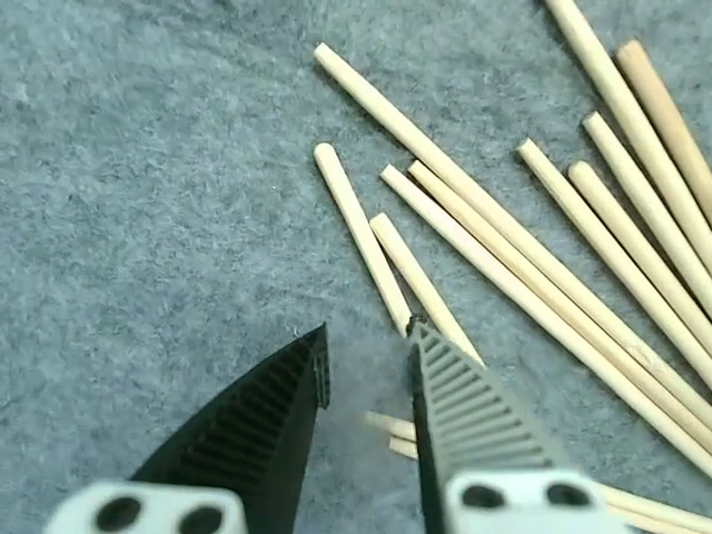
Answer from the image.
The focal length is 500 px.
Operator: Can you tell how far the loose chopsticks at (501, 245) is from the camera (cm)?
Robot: That's 14.3 centimeters.
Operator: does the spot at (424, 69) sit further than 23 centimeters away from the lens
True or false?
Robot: false
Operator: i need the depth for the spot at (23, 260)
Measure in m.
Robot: The camera is 0.154 meters from the spot at (23, 260).
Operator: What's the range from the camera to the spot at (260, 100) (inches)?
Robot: It's roughly 5.4 inches from the lens.
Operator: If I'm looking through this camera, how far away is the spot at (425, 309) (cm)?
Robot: Its depth is about 15.3 centimeters.
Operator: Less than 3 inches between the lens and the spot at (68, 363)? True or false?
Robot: false
